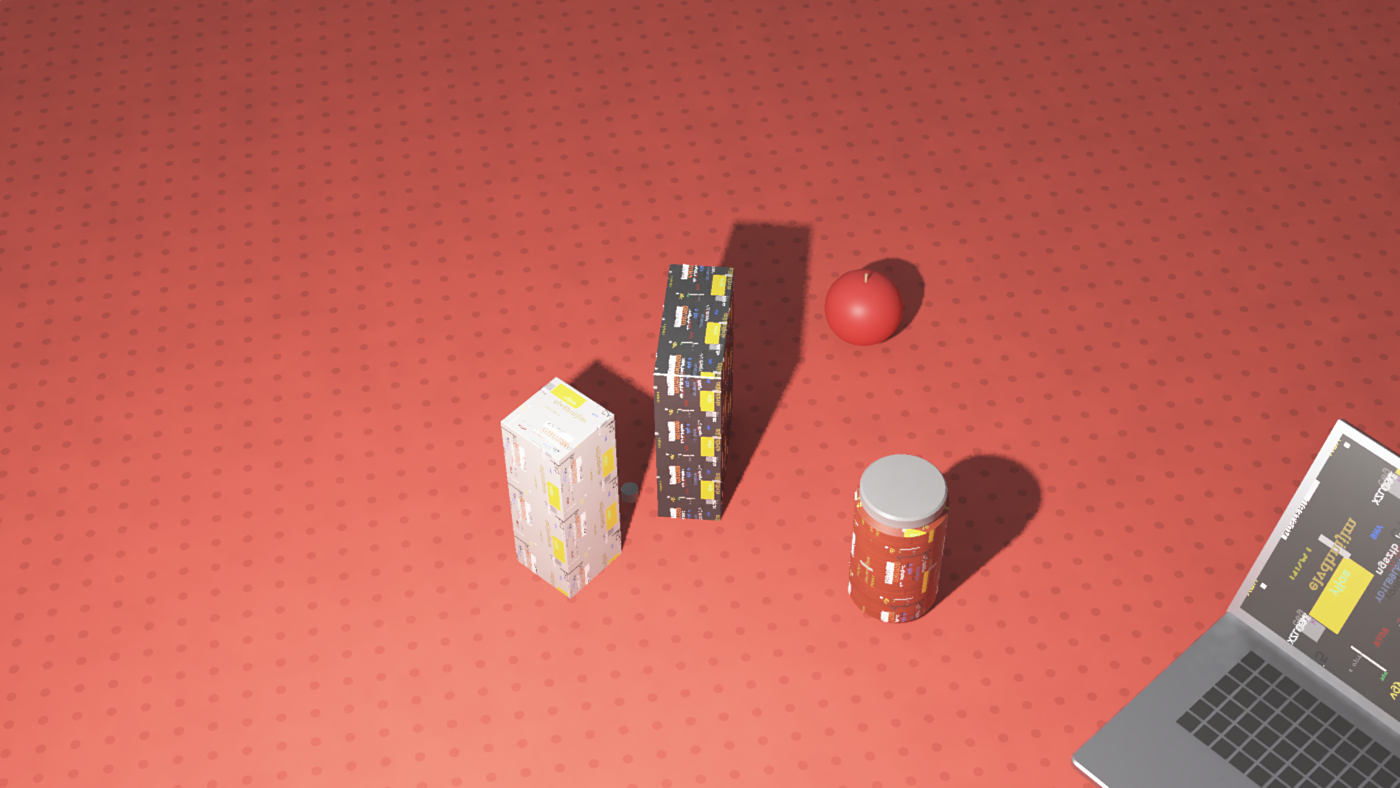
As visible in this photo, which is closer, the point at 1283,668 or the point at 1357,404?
the point at 1283,668

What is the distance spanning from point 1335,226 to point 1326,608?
1.956 ft

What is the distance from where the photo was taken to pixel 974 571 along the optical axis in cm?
187.2

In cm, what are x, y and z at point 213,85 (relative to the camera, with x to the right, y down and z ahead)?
(-58.9, -37.3, 237.5)

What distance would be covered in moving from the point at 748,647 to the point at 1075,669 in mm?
300

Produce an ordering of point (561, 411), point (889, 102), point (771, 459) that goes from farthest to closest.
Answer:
point (889, 102), point (771, 459), point (561, 411)

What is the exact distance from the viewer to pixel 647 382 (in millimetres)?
2040

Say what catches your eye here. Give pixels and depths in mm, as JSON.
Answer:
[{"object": "jar", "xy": [898, 538], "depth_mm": 1733}]

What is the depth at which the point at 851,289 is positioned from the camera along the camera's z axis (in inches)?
79.85

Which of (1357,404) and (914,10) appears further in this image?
(914,10)

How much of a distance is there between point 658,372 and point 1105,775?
1.734ft

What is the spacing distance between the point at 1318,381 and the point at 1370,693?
407 mm

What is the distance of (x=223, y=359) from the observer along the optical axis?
2.06m

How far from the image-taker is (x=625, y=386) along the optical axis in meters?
2.04

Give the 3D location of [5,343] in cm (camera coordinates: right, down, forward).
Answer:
(-73.7, -5.4, 208.2)

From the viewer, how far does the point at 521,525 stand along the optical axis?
1831 mm

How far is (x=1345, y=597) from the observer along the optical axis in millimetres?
1751

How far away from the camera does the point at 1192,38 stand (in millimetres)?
2430
